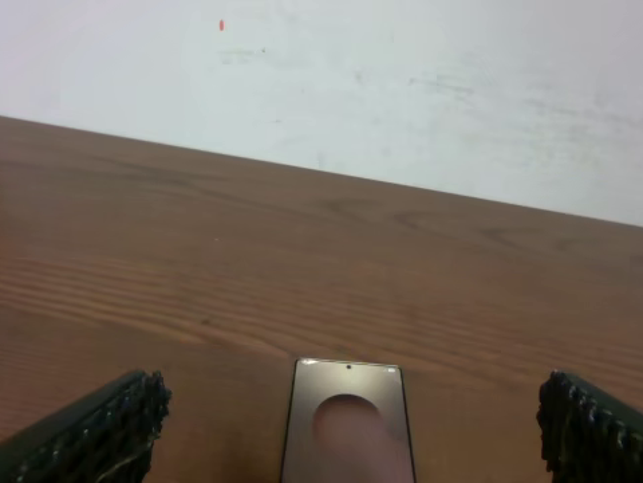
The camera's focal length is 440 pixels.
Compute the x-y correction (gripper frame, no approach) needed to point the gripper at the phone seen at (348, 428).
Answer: left 0.003 meters / down 0.153 meters
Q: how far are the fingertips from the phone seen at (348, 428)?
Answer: about 0.196 meters
